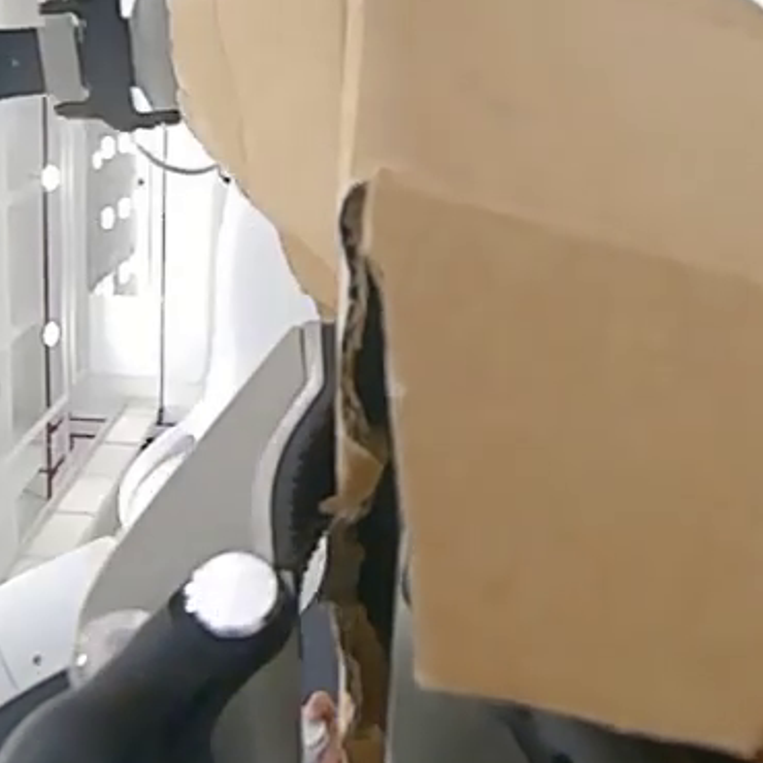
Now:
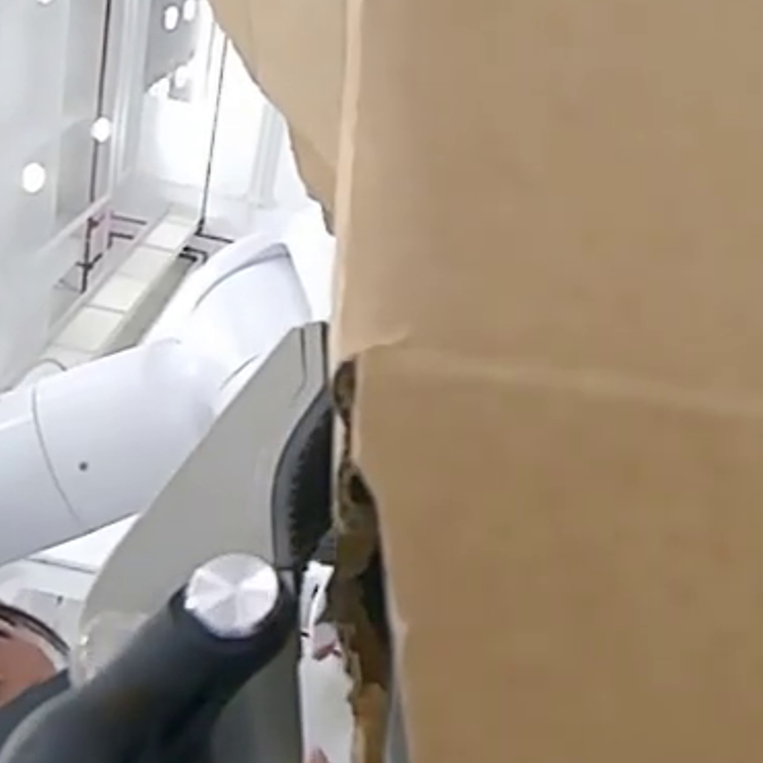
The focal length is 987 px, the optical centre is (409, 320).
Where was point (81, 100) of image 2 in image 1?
[28, 308]
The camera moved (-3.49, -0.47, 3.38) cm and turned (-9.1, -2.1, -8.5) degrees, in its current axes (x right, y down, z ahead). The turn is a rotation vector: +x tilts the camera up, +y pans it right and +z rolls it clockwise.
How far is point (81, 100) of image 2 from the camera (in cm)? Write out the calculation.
Match in image 1: (28, 308)
Lens distortion: small
With the camera's turn undone = (28, 308) rotated by (9.1, 2.1, 8.5) degrees = (80, 97)
Parallax in y = 97 − 100 = -3 px, too small to triangulate
Depth by eye ≈ 690.8 cm
